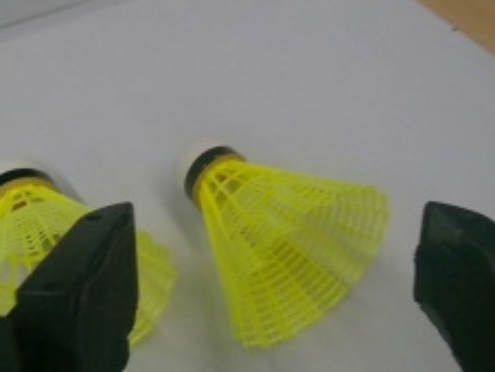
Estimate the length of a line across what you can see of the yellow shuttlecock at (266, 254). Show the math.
Real size ≈ 6.3 cm
Endpoints: (243, 341), (290, 170)
Apparent size = √((290 - 243)² + (341 - 170)²) = 177 px
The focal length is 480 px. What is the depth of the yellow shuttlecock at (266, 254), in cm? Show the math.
Distance = focal length × real size / apparent size = 480 × 6.3 / 177 = 17.1 cm
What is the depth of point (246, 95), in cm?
23.4
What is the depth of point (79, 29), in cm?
24.6
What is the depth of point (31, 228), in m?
0.142
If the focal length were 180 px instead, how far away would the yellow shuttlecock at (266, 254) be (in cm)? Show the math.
Distance = focal length × real size / apparent size = 180 × 6.3 / 177 = 6.4 cm
